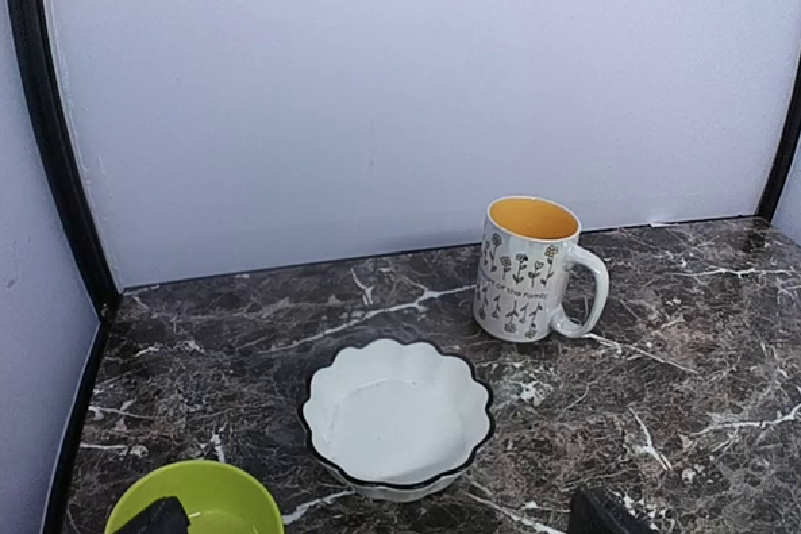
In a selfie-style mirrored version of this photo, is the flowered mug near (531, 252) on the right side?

no

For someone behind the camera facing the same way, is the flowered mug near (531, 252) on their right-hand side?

yes

